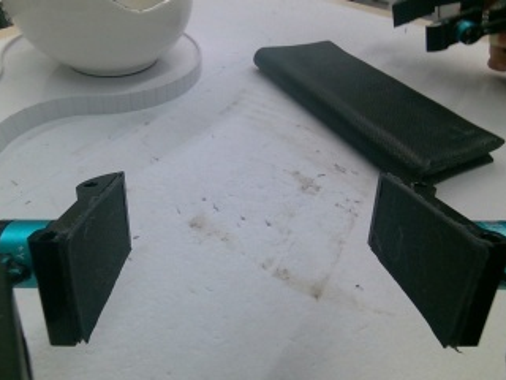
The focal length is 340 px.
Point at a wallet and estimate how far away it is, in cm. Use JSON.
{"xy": [377, 106], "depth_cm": 25.3}
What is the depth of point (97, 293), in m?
0.082
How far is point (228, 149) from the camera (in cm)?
23.4
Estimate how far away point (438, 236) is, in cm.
7.8
